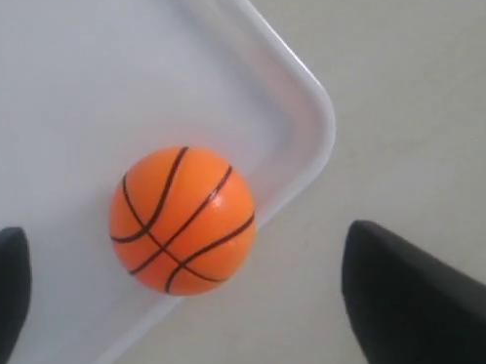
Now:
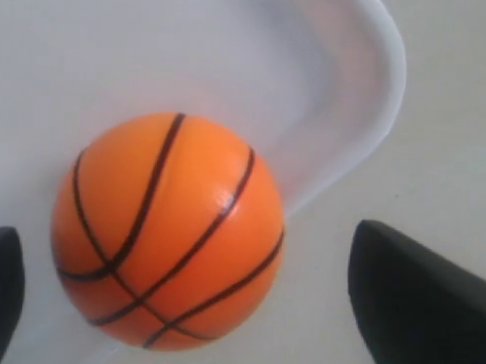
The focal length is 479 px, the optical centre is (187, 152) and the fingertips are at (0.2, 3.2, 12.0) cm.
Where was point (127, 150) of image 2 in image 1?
[154, 165]
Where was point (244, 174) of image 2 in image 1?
[224, 176]
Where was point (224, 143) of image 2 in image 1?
[212, 161]
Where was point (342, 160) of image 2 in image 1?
[300, 180]
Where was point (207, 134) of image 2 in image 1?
[201, 156]
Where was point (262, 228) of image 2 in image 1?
[238, 207]
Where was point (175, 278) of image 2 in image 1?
[184, 232]
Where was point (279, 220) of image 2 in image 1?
[251, 204]
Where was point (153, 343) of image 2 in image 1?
[171, 281]
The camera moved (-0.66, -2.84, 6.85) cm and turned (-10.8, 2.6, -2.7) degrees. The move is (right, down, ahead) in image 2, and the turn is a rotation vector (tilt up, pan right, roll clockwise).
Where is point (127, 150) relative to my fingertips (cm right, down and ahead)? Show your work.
Match in image 1: (154, 165)
Lens distortion: small
Without the rotation = (154, 165) rotated by (10.8, -2.6, 2.7) degrees = (133, 72)
Parallax in y = 72 − 150 = -78 px
Pixels from centre = 72 − 152 = -80 px
Depth = (focal length × move down − pixels from centre × move ahead) ÷ parallax = (479 × (-2.84) − (-80) × 6.85) ÷ (-78) = (-1360.36 − (-548)) ÷ (-78) = -812.36 ÷ (-78) = 10.4 cm
Right of the camera = (x − centre x) × depth ÷ focal length = (127 − 187) × 10.4 ÷ 479 = -1.3 cm
Down from the camera = (y − centre y) × depth ÷ focal length = (150 − 152) × 10.4 ÷ 479 = 0.0 cm
From the fingertips = (right, down, depth) − fingertips = (-1.3, 0.0, 10.4) − (0.2, 3.2, 12.0) = (-1.5, -3.2, -1.6) cm
Between the fingers? no
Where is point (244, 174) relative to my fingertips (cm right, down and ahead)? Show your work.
Match in image 1: (224, 176)
Lens distortion: small
Without the rotation = (224, 176) rotated by (10.8, -2.6, 2.7) degrees = (203, 87)
Parallax in y = 87 − 174 = -87 px
Pixels from centre = 87 − 152 = -65 px
Depth = (focal length × move down − pixels from centre × move ahead) ÷ parallax = (479 × (-2.84) − (-65) × 6.85) ÷ (-87) = (-1360.36 − (-445.25)) ÷ (-87) = -915.11 ÷ (-87) = 10.5 cm
Right of the camera = (x − centre x) × depth ÷ focal length = (244 − 187) × 10.5 ÷ 479 = 1.2 cm
Down from the camera = (y − centre y) × depth ÷ focal length = (174 − 152) × 10.5 ÷ 479 = 0.5 cm
From the fingertips = (right, down, depth) − fingertips = (1.2, 0.5, 10.5) − (0.2, 3.2, 12.0) = (1.0, -2.7, -1.5) cm
Between the fingers? no
